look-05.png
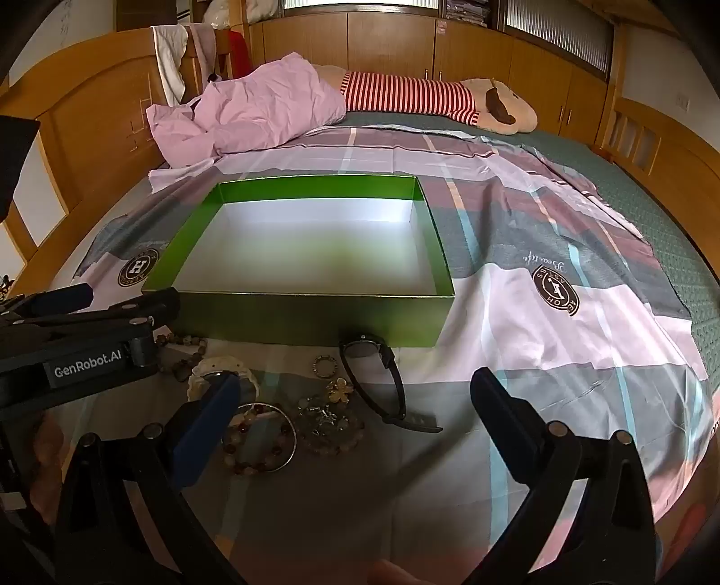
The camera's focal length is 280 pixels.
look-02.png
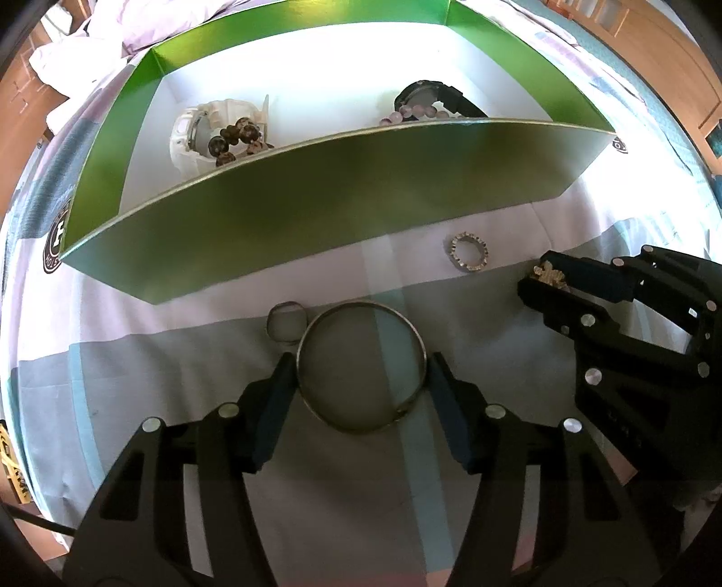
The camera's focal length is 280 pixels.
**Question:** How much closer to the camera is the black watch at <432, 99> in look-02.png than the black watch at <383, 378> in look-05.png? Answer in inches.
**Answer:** 2.9 inches

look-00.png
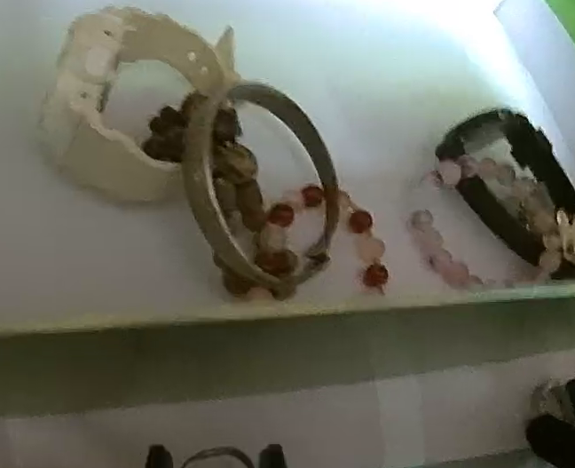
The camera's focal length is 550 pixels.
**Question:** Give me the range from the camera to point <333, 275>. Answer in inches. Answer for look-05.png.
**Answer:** 12.2 inches

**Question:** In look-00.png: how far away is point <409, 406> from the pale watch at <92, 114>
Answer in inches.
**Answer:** 5.0 inches

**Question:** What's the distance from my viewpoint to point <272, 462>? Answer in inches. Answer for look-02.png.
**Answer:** 4.2 inches

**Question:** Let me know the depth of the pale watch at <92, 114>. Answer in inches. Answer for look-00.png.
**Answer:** 5.3 inches

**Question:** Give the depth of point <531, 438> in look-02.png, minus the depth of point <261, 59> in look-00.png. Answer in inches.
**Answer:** -5.9 inches

